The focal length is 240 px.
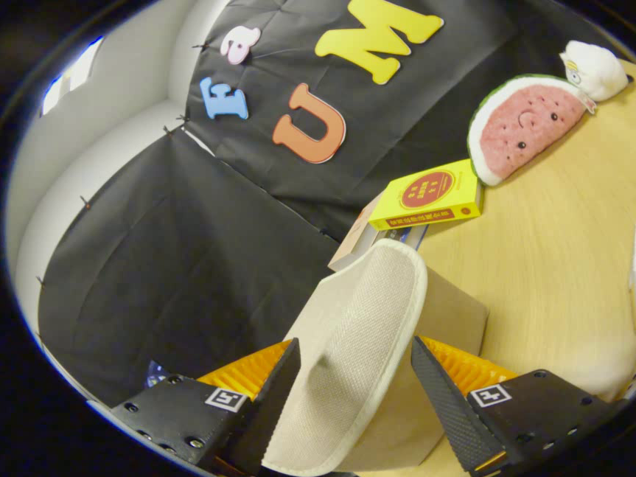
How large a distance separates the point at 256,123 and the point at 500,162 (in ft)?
3.265

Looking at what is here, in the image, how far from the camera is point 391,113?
2.070ft

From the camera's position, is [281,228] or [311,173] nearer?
[311,173]

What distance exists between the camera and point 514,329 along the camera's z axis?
0.166 meters

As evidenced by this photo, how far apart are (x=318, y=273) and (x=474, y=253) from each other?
828 mm

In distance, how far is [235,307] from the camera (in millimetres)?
990

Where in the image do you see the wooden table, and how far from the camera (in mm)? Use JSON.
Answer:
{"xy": [544, 259], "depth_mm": 180}

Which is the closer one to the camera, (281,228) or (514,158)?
(514,158)

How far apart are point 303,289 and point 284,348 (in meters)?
0.953

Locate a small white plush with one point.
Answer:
[592,68]

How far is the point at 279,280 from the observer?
1061mm

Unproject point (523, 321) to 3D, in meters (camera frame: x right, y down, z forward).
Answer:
(0.208, 0.104, 0.162)

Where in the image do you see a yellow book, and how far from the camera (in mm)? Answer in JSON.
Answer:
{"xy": [430, 197], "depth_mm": 449}

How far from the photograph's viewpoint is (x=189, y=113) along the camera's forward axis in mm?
1124

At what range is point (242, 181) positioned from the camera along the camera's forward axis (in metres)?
1.196

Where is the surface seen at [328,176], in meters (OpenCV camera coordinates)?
(0.037, -0.294, 0.957)

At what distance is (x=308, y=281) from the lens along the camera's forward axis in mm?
1078

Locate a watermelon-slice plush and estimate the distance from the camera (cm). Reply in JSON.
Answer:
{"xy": [522, 123], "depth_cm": 23.1}

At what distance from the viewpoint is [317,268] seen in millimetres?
1102

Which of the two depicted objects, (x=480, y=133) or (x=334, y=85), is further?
(x=334, y=85)

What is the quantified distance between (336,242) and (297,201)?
0.296 metres
